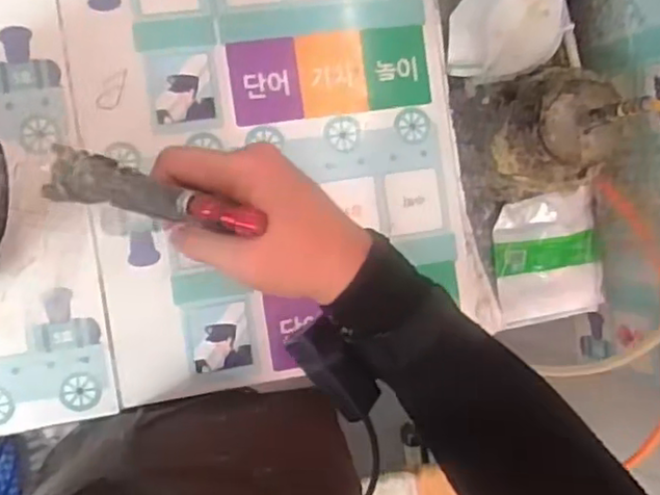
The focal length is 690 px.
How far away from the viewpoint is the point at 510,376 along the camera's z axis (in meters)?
0.437

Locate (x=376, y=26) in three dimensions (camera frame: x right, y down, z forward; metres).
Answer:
(0.049, -0.237, 0.745)

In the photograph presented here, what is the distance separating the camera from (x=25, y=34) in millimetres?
667

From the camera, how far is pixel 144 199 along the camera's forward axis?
36.3 centimetres

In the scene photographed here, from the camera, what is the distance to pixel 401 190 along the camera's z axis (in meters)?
0.756

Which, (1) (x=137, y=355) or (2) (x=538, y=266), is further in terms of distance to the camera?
(2) (x=538, y=266)

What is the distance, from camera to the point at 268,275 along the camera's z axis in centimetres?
38.7

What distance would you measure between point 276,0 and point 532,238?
1.250 feet

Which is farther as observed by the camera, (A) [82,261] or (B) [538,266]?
(B) [538,266]

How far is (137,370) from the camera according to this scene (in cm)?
69.2

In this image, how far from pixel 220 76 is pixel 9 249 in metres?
0.274

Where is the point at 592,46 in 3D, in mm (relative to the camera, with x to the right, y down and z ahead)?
(287, -221, 775)

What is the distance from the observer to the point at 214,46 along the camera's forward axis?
71.0 centimetres

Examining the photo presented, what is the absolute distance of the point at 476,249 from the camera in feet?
2.539

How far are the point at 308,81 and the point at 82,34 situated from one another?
233mm

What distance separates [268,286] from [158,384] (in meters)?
0.358

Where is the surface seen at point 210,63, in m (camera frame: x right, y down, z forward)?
(-0.124, -0.189, 0.708)

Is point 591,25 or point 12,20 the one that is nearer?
point 12,20

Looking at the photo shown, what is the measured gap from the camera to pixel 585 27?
0.783m

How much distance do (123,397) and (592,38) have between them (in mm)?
634

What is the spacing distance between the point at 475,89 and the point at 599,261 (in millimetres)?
244
